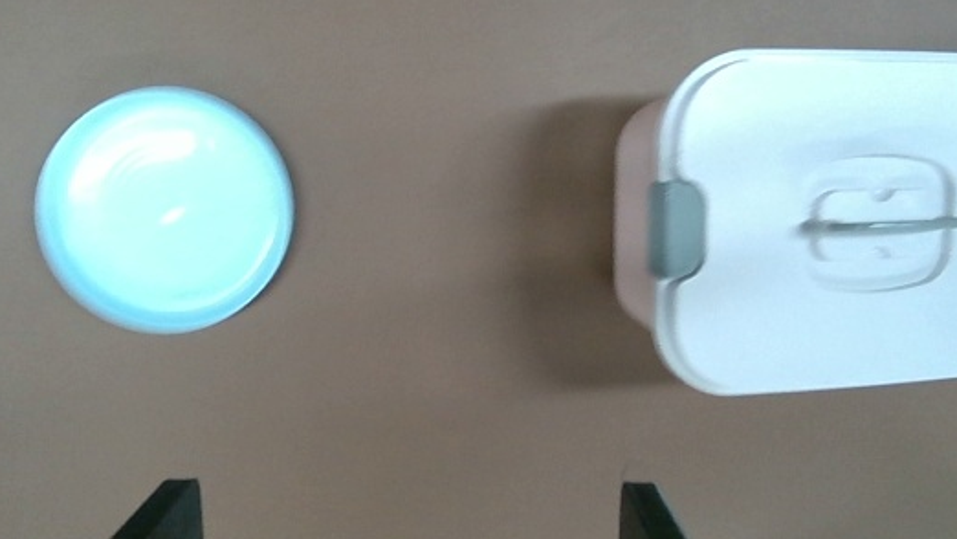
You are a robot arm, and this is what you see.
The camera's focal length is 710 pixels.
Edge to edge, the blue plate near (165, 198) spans 19.4 centimetres.
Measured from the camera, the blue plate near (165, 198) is 55.1 centimetres away.
